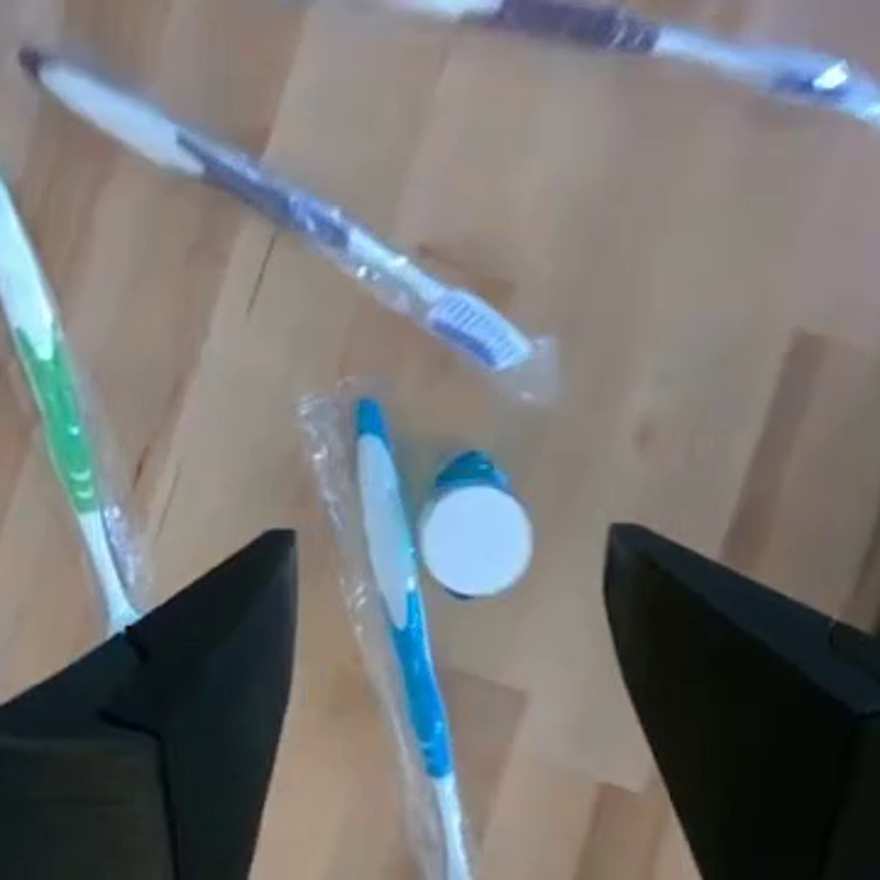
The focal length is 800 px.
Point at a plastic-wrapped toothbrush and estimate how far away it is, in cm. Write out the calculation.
Pixel: (453, 314)
Opposite edges: (29, 49), (556, 382)
Apparent size = sqrt((556 - 29)^2 + (382 - 49)^2) = 623 px
Actual size ≈ 19.8 cm
Depth = focal length * actual size / apparent size = 800 * 19.8 / 623 = 25.4 cm
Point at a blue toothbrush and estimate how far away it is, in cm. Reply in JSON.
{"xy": [392, 551], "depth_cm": 24.9}
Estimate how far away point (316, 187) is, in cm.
25.1
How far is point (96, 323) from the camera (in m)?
0.254
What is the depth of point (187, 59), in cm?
25.1
